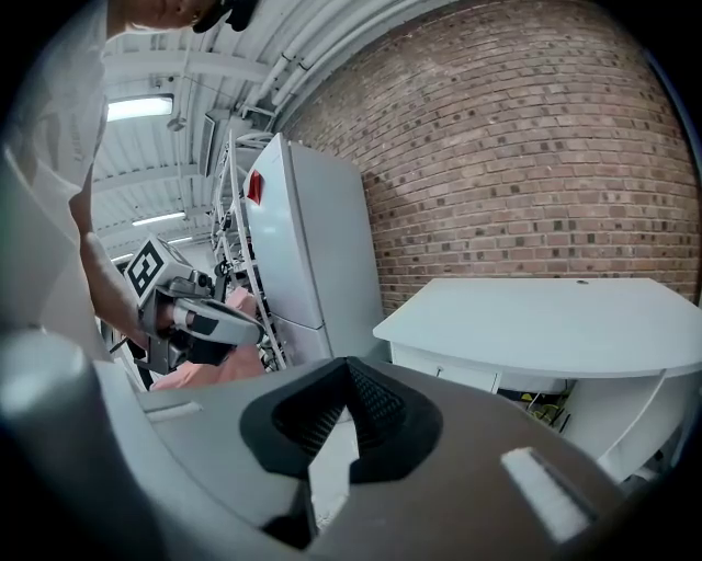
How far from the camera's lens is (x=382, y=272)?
1.11 m

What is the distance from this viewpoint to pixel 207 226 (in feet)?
12.91

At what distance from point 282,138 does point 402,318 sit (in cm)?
83.5

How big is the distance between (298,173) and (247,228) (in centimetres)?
63.5

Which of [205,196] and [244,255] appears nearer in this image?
[244,255]

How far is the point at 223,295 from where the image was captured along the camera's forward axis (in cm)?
144.7

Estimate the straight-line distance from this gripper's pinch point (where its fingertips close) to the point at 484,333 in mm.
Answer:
418

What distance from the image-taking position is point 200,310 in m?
0.14

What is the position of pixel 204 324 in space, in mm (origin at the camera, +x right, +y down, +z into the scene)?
(-155, 50, 141)

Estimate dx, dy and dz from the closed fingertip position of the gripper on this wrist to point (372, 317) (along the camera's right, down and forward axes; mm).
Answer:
(152, 191, 906)

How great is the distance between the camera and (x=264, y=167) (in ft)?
2.07

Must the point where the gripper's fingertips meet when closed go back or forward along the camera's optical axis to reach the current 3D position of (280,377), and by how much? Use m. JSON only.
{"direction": "back", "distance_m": 0.031}

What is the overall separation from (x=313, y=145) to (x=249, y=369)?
1.75 meters

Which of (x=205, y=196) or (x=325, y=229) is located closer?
(x=325, y=229)

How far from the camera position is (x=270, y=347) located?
123.3cm

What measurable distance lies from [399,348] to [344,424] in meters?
0.76

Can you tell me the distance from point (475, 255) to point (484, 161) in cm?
45.9

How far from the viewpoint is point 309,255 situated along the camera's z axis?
2.200 ft

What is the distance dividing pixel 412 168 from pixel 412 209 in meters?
0.23

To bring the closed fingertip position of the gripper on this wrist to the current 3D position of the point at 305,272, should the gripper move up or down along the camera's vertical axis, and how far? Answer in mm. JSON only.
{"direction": "up", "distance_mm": 77}

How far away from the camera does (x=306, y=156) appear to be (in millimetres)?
642

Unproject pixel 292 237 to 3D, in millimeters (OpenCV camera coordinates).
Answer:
(-223, -162, 623)

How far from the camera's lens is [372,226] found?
106.4cm

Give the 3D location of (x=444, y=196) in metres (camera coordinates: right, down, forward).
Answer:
(0.485, -0.415, 0.724)

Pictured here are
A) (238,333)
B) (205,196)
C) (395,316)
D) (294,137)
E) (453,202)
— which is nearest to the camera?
(238,333)

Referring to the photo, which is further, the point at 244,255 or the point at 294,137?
the point at 294,137

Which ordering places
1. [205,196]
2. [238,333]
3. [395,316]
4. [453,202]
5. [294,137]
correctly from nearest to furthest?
[238,333] → [395,316] → [453,202] → [294,137] → [205,196]
